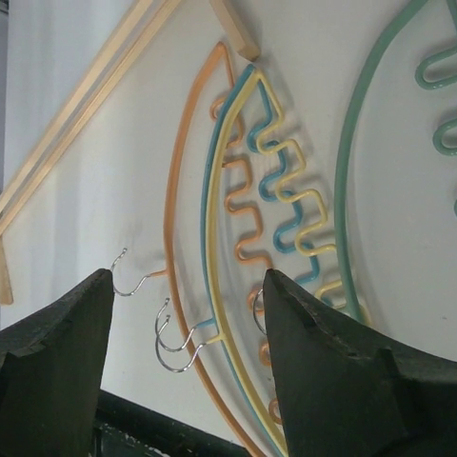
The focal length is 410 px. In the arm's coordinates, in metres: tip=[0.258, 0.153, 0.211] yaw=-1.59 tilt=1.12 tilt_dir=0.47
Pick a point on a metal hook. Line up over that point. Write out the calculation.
Metal hook: pixel (157, 273)
Going straight down, the gripper lands at: (384, 258)
Gap right in the picture ≈ -0.244 m
Gap up in the picture ≈ -0.025 m
Picture right, in the arm's axes = (cos(yaw), sin(yaw)) = (cos(-1.59), sin(-1.59)) = (-0.019, -1.000)
Picture up, in the arm's axes = (-sin(yaw), cos(yaw)) = (1.000, -0.019)
Move = gap right · picture right + gap up · picture up = -0.244 · (-0.019, -1.000) + (-0.025) · (1.000, -0.019) = (-0.020, 0.244) m
Target = tip + move = (0.258, 0.153) + (-0.020, 0.244) = (0.238, 0.397) m
Length of the move = √((-0.020)² + 0.244²) = 0.245 m
Lined up before the move (within 0.02 m)? 0.245 ≥ 0.02, so no
